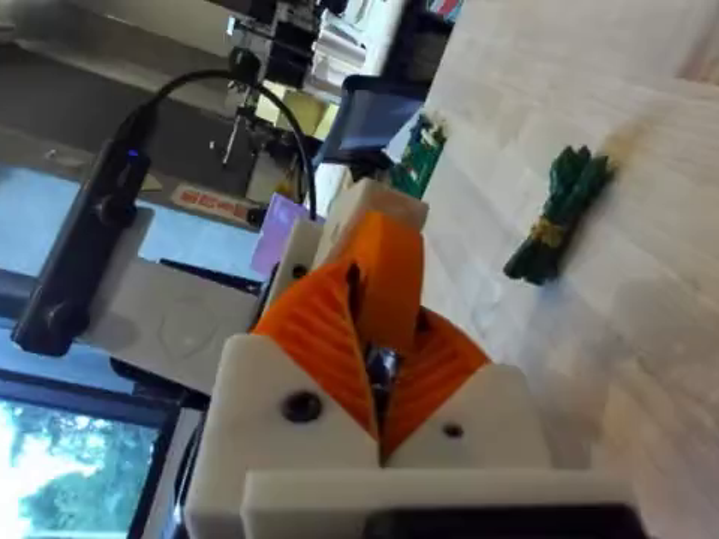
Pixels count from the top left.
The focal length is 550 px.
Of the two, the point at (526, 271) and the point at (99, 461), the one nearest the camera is the point at (526, 271).
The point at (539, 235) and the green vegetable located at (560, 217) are 2 centimeters apart.
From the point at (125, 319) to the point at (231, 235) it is 332 centimeters.
